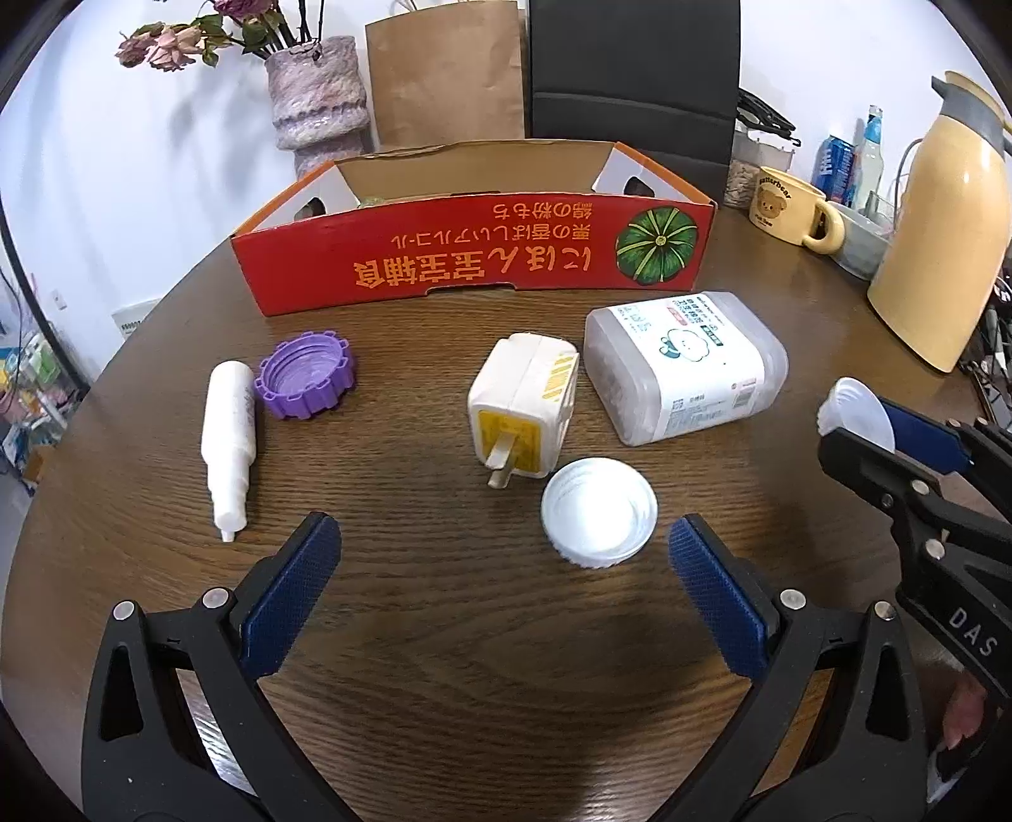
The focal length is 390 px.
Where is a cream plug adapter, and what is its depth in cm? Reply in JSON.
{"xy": [522, 405], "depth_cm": 13.1}
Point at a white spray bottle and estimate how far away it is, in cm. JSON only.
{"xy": [228, 437], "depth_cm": 14.4}
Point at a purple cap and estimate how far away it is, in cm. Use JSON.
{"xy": [304, 374], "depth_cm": 18.7}
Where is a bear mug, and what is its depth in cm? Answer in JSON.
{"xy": [788, 209], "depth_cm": 32.4}
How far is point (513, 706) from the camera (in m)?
0.096
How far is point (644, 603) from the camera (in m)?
0.118
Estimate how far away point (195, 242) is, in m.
0.561
